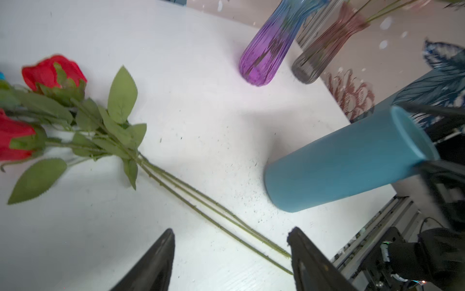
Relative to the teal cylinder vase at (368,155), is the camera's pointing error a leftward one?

yes

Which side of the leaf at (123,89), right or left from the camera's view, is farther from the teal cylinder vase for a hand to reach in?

left

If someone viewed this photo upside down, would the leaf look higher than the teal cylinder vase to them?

no

